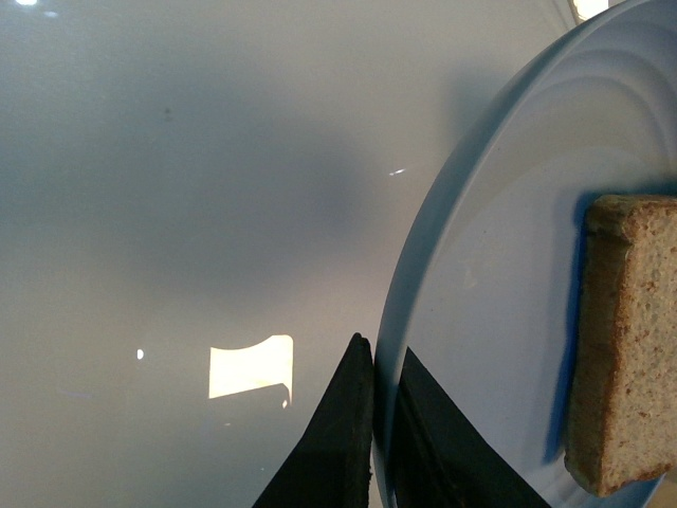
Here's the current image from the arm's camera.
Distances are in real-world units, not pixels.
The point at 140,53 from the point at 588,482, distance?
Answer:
40.2 centimetres
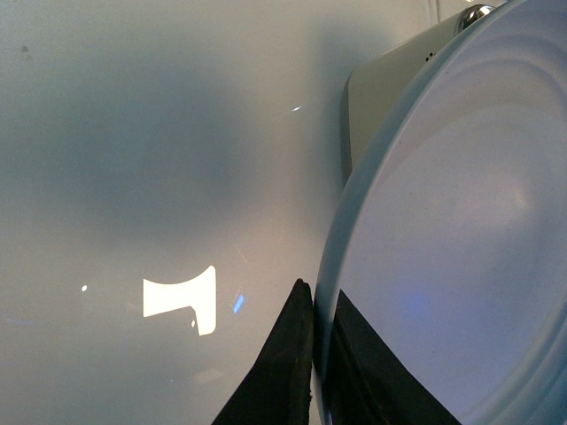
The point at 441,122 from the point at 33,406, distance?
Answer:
36.3 centimetres
